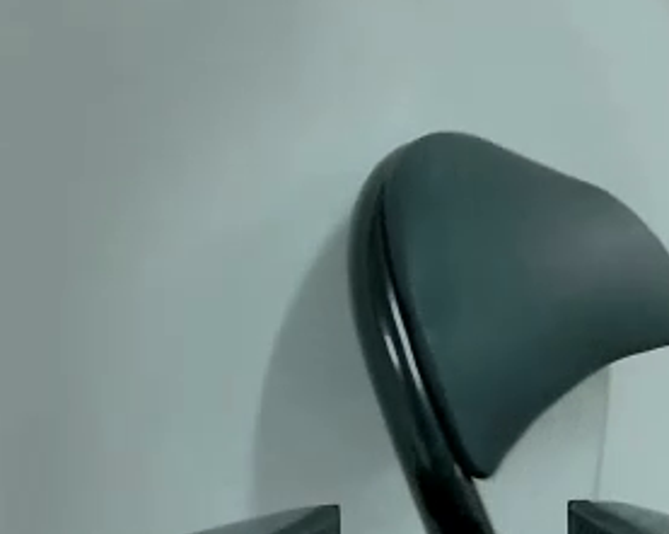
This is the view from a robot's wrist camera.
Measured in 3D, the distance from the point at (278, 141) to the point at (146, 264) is 9.4 centimeters.
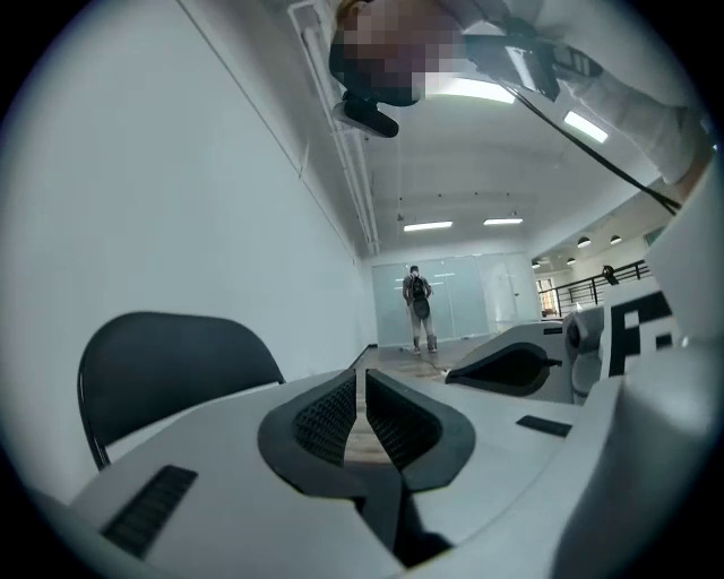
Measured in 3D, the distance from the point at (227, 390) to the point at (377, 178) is 397.1 centimeters.
